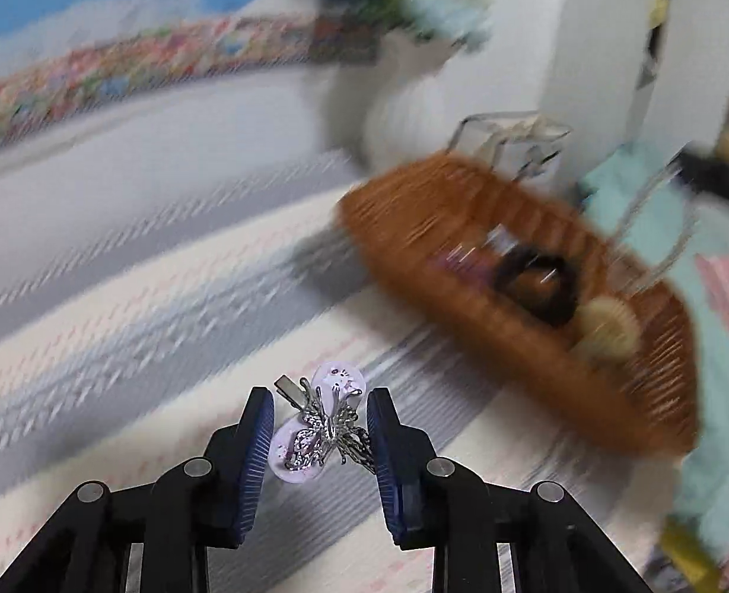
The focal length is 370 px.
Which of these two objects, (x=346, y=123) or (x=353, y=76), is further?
(x=346, y=123)

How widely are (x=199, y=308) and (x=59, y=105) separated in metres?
0.212

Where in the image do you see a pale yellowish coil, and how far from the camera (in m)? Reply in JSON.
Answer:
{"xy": [607, 326], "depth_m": 0.252}

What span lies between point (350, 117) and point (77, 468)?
447 millimetres

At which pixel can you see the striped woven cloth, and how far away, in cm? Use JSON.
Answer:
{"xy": [94, 371], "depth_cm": 19.4}

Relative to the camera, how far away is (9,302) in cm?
19.7

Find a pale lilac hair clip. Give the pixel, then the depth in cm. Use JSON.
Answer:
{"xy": [317, 430], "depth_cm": 12.4}

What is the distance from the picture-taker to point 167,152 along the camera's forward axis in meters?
0.287

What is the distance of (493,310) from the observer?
190 millimetres

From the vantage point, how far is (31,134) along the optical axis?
7.01 inches

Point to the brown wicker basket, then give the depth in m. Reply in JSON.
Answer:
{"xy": [450, 305], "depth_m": 0.196}

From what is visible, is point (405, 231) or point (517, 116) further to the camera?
point (517, 116)

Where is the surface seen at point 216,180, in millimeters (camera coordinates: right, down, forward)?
(-151, -121, 342)

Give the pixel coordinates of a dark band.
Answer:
(539,288)

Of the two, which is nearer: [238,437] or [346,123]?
[238,437]

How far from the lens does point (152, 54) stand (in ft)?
0.714

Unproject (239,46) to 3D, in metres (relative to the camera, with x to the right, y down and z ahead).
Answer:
(-0.108, -0.234, 0.268)

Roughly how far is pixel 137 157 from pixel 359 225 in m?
0.221

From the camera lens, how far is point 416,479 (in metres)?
0.080

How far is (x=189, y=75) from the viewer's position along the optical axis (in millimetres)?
255

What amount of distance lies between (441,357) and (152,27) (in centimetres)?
34.7

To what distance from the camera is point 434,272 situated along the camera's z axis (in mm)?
204
